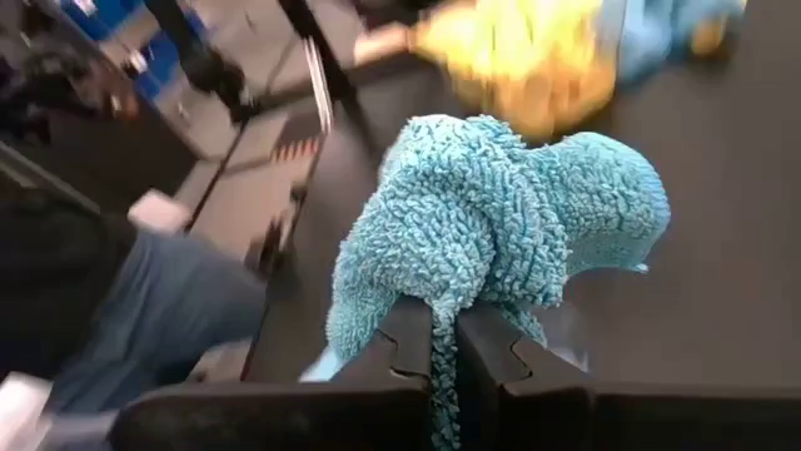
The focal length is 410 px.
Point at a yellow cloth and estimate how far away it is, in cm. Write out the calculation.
Position in the image: (521, 55)
Edge pixels: (447, 70), (615, 70)
Apparent size = 615 - 447 = 168 px
True size ~ 19.9 cm
Distance = focal length * true size / apparent size = 410 * 19.9 / 168 = 48.6 cm
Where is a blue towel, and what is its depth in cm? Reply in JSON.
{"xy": [493, 217], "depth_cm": 9.7}
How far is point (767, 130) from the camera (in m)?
0.397
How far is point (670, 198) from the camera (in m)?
0.394
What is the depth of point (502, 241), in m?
0.097
